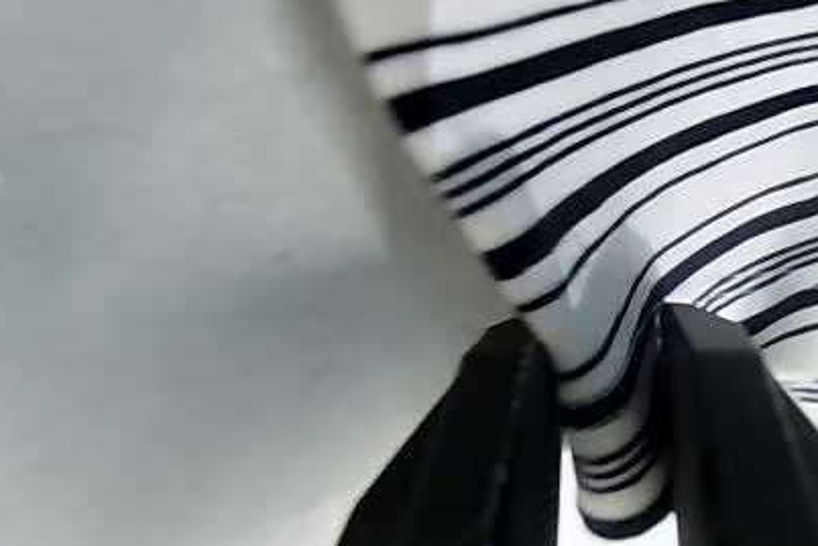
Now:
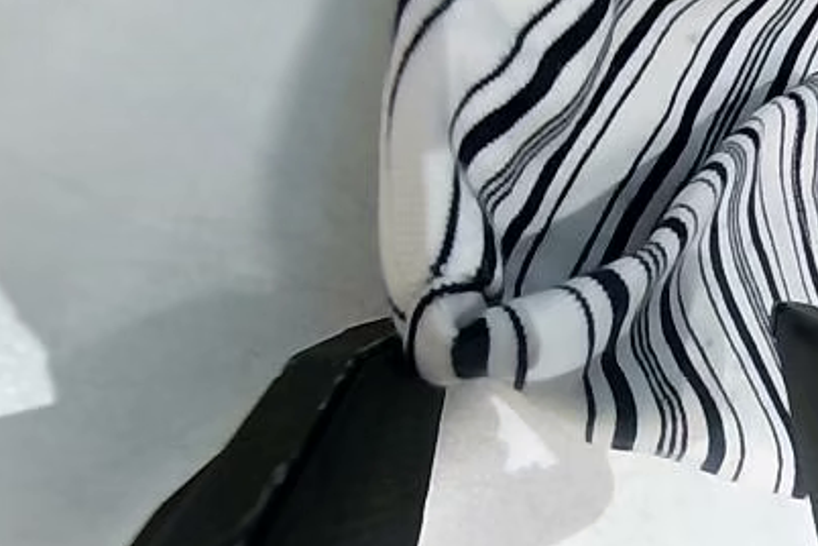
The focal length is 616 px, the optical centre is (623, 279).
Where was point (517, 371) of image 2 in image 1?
moved
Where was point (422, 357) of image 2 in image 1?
moved
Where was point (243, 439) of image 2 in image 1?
on the gripper
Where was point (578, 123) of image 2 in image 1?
moved
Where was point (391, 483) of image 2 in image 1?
on the gripper
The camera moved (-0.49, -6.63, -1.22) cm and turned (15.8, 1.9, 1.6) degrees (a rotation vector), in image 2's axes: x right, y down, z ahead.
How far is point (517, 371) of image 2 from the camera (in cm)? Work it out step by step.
Same point in image 1: it moved, so can't triangulate
Depth by eye ~ 7.9 cm
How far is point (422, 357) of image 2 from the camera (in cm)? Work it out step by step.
Same point in image 1: it moved, so can't triangulate
Depth by eye ~ 7.7 cm
